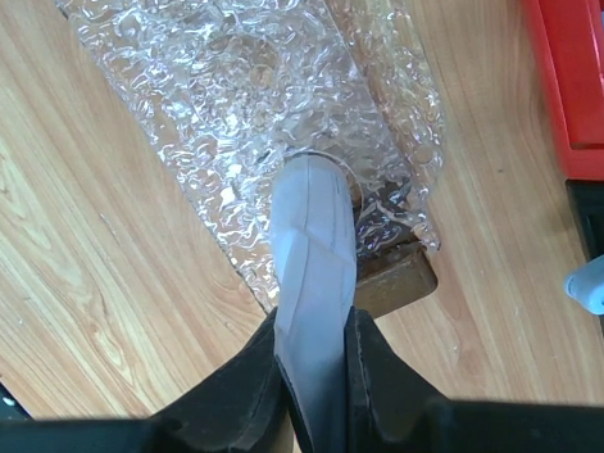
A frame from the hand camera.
### Verify: pixel (26, 3) has smaller depth from the camera than pixel (459, 232).
Yes

### Would you say pixel (51, 25) lies more than 50 cm from where the camera is?
No

### Please report the distance between the lens and pixel (176, 231).
It's roughly 28.8 cm from the lens.

